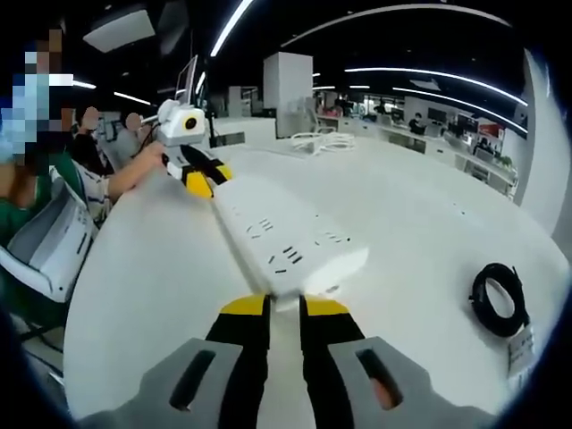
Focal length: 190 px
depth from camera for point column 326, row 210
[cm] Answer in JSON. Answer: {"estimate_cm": 25.5}
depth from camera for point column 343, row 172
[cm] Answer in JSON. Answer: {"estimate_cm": 40.5}
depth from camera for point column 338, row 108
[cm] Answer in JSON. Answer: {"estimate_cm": 366.8}
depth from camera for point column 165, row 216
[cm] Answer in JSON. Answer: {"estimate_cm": 23.4}
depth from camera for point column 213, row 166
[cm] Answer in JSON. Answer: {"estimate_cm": 27.7}
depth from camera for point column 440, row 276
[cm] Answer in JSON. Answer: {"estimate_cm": 14.1}
